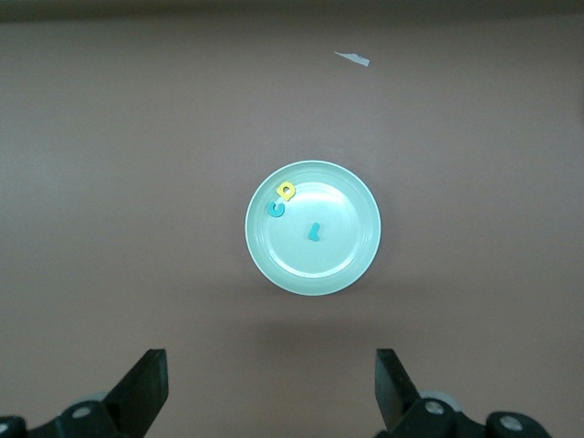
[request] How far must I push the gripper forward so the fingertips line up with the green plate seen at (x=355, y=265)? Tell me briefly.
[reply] 36 cm in the pointing direction.
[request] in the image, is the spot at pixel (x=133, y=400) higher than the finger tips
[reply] No.
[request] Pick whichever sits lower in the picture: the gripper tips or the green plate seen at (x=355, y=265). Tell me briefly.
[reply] In the picture, the gripper tips appear lower than the green plate seen at (x=355, y=265).
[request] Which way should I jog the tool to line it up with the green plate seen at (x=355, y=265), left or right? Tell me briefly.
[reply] Right, I think.
